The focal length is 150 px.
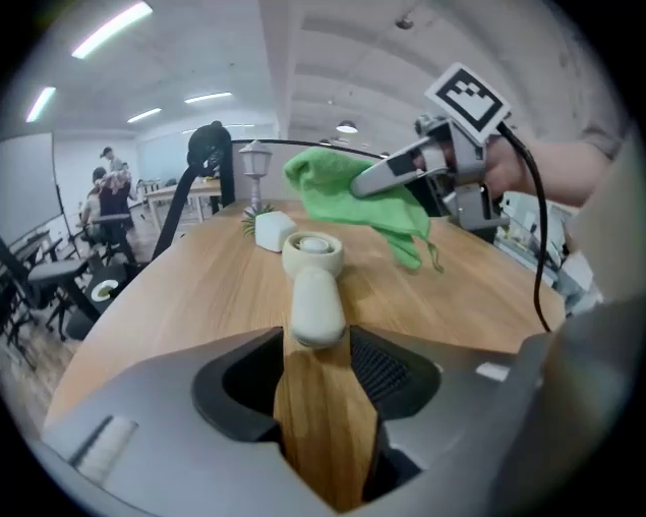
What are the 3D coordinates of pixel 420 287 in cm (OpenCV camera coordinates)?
(14.0, 4.2, 19.8)

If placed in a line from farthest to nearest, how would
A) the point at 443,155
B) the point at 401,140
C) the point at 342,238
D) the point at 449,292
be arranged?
1. the point at 401,140
2. the point at 342,238
3. the point at 449,292
4. the point at 443,155

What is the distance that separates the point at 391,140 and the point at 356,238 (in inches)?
308.36

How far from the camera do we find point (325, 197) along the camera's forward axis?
0.173 m

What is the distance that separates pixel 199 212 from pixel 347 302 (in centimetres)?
258.4

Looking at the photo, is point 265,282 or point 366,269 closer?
point 265,282

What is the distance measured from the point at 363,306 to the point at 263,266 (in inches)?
5.39

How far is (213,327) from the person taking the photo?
110mm

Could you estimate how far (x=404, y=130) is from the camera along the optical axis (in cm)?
461.5

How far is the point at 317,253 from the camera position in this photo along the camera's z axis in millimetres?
163

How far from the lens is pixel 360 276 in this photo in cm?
20.8

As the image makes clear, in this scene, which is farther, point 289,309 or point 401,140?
point 401,140

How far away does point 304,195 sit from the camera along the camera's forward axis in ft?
0.568

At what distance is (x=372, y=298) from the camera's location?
0.172 m

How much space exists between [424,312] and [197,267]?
29.4 cm

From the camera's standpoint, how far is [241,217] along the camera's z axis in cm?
36.5

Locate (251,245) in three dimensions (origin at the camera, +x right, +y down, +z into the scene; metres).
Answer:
(-0.120, -0.021, 0.244)

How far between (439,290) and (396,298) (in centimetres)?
8.8

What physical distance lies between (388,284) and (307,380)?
154 millimetres

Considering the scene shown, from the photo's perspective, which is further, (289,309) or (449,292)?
(449,292)

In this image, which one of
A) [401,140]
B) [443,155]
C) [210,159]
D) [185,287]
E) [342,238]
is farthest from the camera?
[401,140]

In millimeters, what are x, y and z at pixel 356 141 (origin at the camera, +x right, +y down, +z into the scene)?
(1494, -5086, 5657)

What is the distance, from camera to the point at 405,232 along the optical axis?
15.9 cm
